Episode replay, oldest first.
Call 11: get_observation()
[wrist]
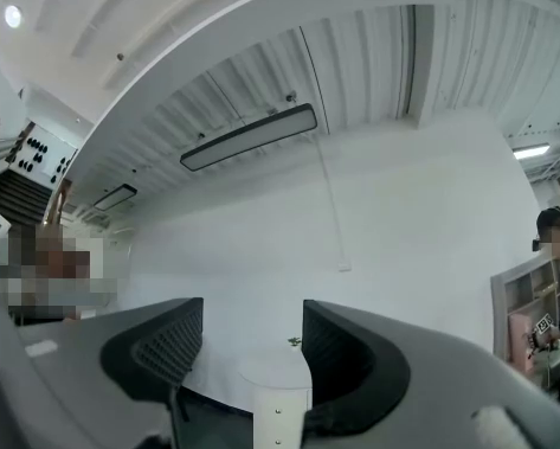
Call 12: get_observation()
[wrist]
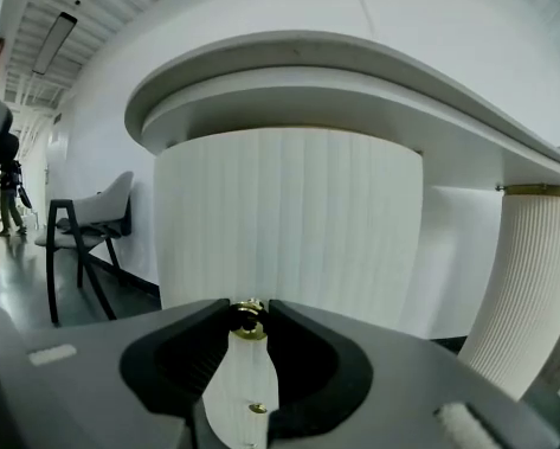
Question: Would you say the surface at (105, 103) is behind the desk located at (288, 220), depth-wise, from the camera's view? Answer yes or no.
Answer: Yes

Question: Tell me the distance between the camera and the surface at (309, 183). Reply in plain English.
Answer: It's about 11cm away.

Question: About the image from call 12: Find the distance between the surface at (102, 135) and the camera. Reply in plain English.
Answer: About 85cm.

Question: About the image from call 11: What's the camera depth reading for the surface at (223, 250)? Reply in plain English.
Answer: Close to 159cm.

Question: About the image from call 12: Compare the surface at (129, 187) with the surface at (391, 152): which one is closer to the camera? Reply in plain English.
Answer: Looks like the surface at (391, 152).

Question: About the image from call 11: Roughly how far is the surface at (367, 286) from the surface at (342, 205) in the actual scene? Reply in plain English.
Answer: Just about 61cm.

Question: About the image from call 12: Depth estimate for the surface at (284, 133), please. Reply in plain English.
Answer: Estimated at 10cm.

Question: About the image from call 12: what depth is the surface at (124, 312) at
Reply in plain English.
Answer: It's 73cm away.

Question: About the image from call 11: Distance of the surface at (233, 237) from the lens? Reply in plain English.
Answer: Maybe 160cm.

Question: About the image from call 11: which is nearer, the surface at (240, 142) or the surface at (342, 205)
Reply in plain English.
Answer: The surface at (240, 142) is nearer.

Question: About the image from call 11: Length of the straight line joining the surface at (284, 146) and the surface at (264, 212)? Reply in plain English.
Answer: Close to 74cm.

